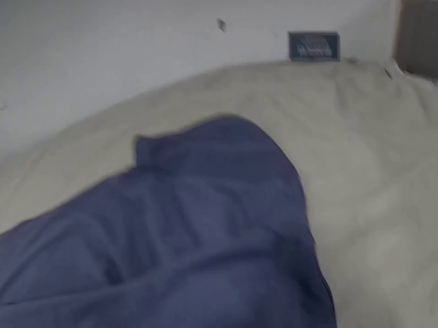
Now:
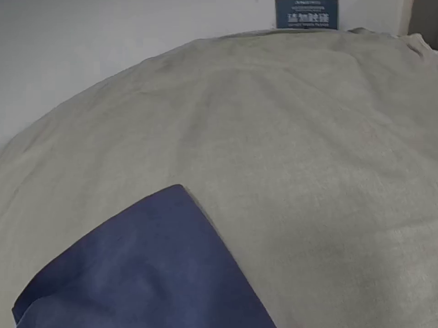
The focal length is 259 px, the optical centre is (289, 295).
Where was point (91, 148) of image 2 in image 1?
[161, 131]
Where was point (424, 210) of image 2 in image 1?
[350, 155]
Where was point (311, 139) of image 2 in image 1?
[295, 129]
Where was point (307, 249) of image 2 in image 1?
[286, 168]
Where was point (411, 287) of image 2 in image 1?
[335, 181]
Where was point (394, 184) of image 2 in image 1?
[336, 146]
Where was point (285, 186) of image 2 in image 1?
[279, 147]
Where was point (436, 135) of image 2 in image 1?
[372, 125]
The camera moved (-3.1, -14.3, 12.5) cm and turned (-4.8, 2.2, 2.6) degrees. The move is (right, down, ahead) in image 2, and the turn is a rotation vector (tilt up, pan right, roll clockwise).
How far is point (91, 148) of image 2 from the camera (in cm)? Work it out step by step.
Same point in image 1: (161, 131)
Lens distortion: too large to triangulate
Depth by eye: about 20.4 cm
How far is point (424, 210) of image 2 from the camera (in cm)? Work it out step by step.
Same point in image 1: (350, 155)
Lens distortion: too large to triangulate
Depth by eye: about 14.5 cm
